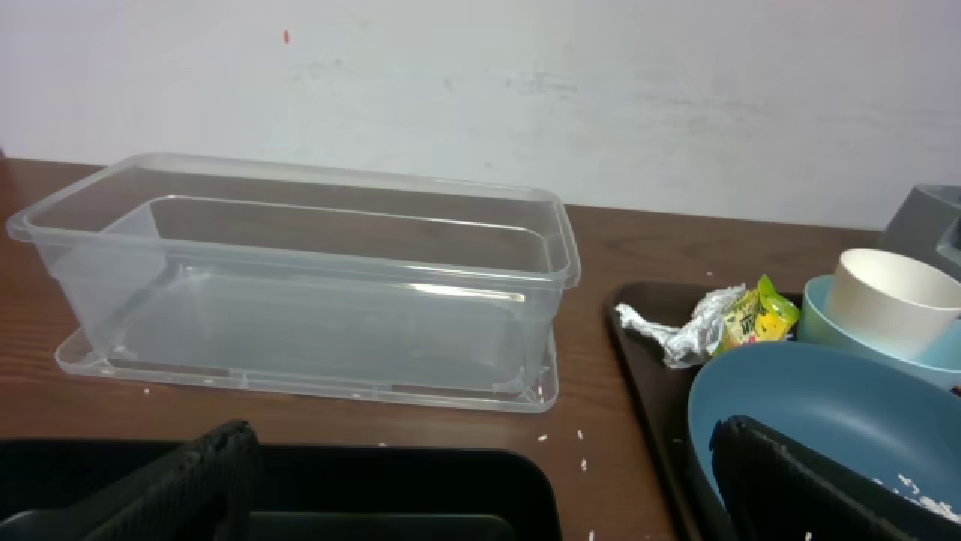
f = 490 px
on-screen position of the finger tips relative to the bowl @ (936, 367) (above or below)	Below.
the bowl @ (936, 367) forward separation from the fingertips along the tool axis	7.3 in.
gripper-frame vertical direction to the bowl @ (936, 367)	Down.
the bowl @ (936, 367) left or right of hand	Right.
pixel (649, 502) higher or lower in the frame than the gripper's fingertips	Lower.
